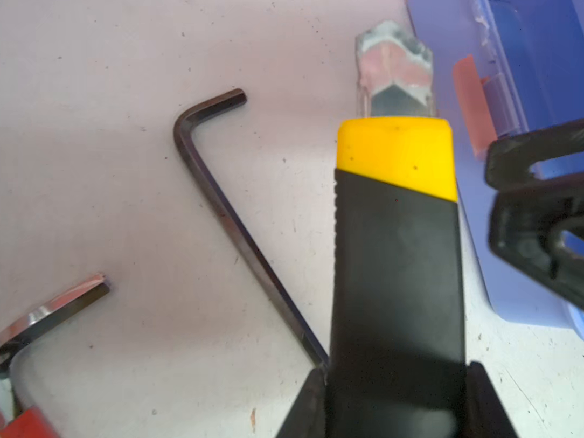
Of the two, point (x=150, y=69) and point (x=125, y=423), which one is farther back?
Point (x=150, y=69)

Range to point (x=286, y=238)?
21.1 centimeters

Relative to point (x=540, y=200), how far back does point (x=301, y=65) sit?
16.4 centimeters

